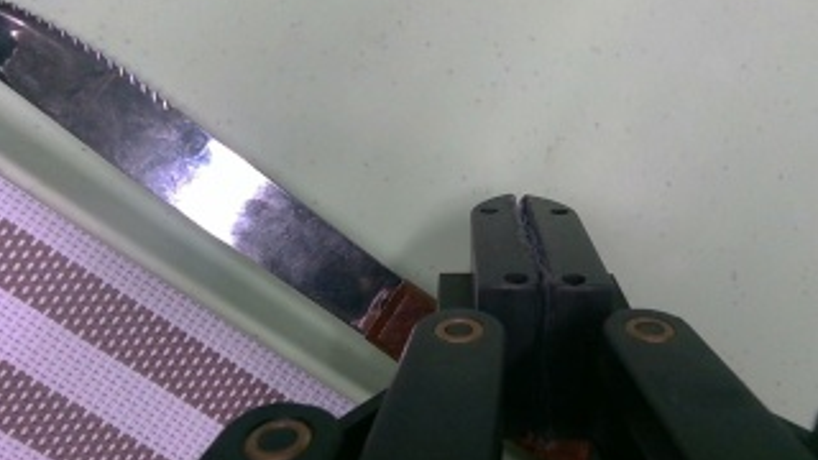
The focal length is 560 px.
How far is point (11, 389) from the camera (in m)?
0.105
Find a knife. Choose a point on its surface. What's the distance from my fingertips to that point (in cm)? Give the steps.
Where the fingertips would meet: at (531, 297), depth ~ 11.2 cm
Knife: at (83, 90), depth ~ 9.8 cm
Forward = object depth - fingertip depth = 9.8 - 11.2 = -1.4 cm
Right of the fingertips ~ -8.1 cm
Down from the fingertips ~ -3.8 cm
Distance = sqrt(forward**2 + right**2 + down**2) = sqrt((-1.4)**2 + (-8.1)**2 + (-3.8)**2) = 9.1 cm
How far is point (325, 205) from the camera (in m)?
0.102
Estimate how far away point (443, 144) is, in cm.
10.4
